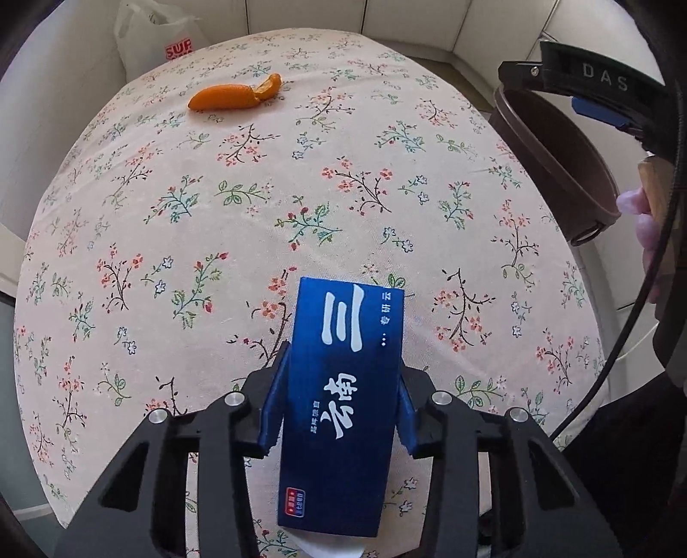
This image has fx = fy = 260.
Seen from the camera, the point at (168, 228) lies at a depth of 6.5 in.
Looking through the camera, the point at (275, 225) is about 6.8 in away.
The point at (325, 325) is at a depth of 3.9 in.
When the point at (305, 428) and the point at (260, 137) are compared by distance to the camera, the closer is the point at (305, 428).
